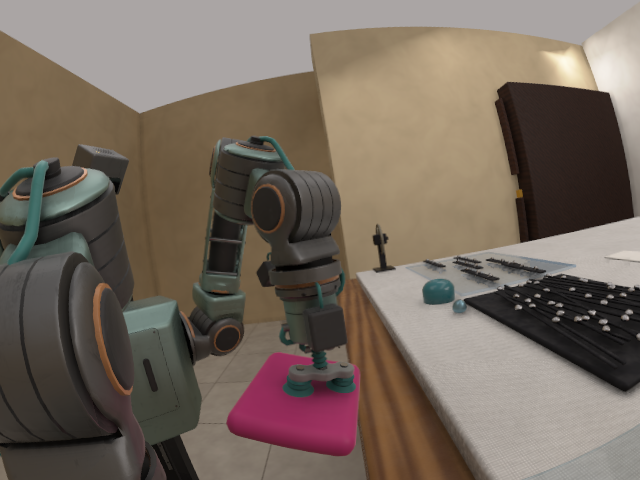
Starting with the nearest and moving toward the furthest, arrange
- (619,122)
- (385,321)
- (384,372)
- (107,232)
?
(107,232)
(384,372)
(385,321)
(619,122)

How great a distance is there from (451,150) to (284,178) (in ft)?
10.192

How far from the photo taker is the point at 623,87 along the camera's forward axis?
231.0 centimetres

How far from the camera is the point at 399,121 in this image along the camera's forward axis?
2.922 metres

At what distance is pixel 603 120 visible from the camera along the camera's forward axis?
260.6cm

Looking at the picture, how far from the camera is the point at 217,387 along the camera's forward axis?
2144 millimetres

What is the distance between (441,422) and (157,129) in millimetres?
4644

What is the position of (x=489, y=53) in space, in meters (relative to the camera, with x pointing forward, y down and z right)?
(2.864, -2.187, 1.988)

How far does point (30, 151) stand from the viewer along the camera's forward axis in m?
1.859

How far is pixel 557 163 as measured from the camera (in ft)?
8.692

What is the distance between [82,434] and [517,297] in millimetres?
973

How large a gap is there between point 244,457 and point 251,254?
2809mm

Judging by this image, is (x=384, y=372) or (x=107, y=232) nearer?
(x=107, y=232)

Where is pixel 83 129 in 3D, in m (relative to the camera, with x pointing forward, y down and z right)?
(2.624, -1.214, -2.598)

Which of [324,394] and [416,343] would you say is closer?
[324,394]

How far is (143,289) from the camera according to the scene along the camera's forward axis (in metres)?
3.610

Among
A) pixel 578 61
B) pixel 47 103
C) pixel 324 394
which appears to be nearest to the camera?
pixel 324 394

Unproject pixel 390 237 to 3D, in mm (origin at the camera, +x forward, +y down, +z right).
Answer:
(2965, -24, 676)

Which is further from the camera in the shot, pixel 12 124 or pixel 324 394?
pixel 12 124

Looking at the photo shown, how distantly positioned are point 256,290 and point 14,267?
12.999ft

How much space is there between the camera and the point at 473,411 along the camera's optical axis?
1.320 feet

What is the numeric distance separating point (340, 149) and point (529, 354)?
267.7cm

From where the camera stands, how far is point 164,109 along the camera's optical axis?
3.860m
